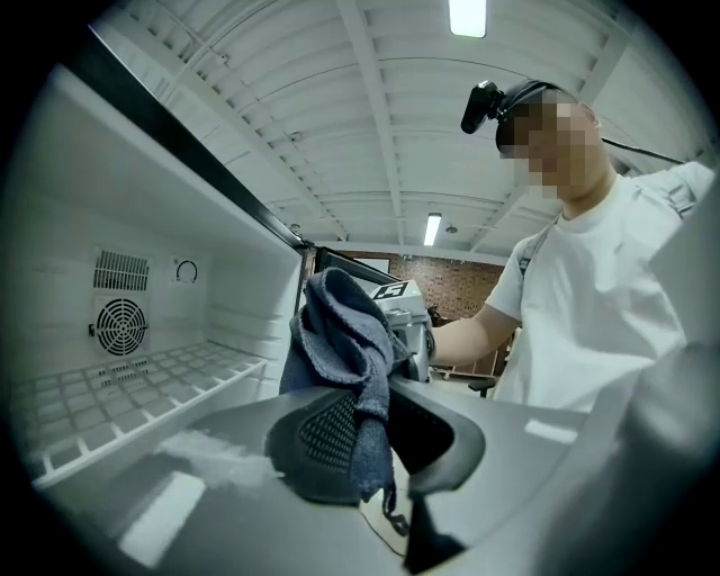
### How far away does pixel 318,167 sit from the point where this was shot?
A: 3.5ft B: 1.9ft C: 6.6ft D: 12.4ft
C

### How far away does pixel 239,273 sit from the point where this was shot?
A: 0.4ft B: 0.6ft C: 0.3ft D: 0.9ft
D

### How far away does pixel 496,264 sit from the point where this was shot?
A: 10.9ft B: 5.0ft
A

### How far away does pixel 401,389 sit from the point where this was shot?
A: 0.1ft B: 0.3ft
B

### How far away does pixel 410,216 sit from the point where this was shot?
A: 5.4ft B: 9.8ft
B

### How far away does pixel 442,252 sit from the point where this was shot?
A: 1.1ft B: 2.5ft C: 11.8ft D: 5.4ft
C

